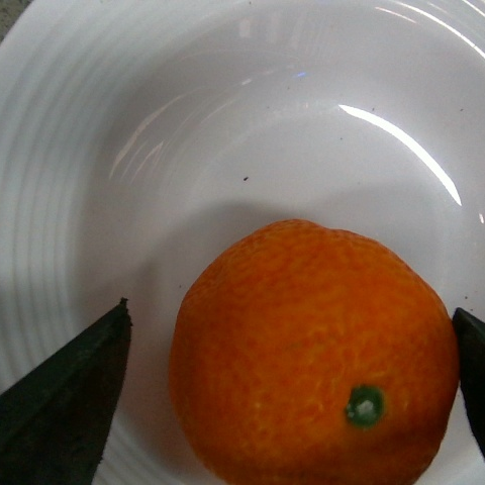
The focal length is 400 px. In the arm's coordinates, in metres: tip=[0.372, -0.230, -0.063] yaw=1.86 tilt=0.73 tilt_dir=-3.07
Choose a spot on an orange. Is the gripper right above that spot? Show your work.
Orange: at (316, 350)
Spot straight below the gripper: (290, 321)
Offset right in the image ≈ -0.003 m
Offset up in the image ≈ -0.005 m
Image right, in the arm's axes = (cos(yaw), sin(yaw)) = (cos(1.86), sin(1.86)) = (-0.285, 0.958)
Image up, in the arm's axes = (-sin(yaw), cos(yaw)) = (-0.958, -0.285)
Move = offset right × image right + offset up × image up = -0.003 × (-0.285, 0.958) + (-0.005) × (-0.958, -0.285) = (0.006, -0.001) m
Goal = tip + move = (0.372, -0.230) + (0.006, -0.001) = (0.378, -0.231) m
Distance to move = √(0.006² + (-0.001)²) = 0.006 m
Lined up (within 0.02 m)? 0.006 < 0.02, so yes
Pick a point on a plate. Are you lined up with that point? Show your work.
Plate: at (59, 182)
Spot straight below the gripper: (290, 321)
Offset right in the image ≈ -0.061 m
Offset up in the image ≈ 0.035 m
Image right, in the arm's axes = (cos(yaw), sin(yaw)) = (cos(1.86), sin(1.86)) = (-0.285, 0.958)
Image up, in the arm's axes = (-sin(yaw), cos(yaw)) = (-0.958, -0.285)
Move = offset right × image right + offset up × image up = -0.061 × (-0.285, 0.958) + 0.035 × (-0.958, -0.285) = (-0.016, -0.068) m
Goal = tip + move = (0.372, -0.230) + (-0.016, -0.068) = (0.356, -0.298) m
Distance to move = √((-0.016)² + (-0.068)²) = 0.070 m
Lined up (within 0.02 m)? 0.070 ≥ 0.02, so no
